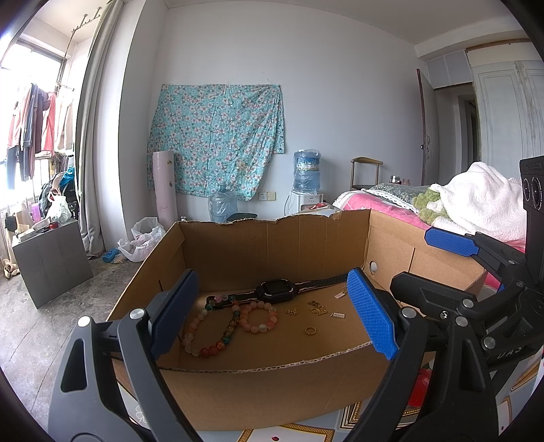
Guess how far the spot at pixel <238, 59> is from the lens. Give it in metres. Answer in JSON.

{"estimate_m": 2.00}

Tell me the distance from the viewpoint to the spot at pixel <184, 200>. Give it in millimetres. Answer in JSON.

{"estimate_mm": 2226}

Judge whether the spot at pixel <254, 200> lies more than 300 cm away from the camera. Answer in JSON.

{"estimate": false}

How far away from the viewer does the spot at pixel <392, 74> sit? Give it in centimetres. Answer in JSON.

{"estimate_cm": 214}

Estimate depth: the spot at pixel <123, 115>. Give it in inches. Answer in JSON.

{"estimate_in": 53}

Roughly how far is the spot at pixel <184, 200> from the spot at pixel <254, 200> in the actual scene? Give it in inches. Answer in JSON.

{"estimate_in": 32}

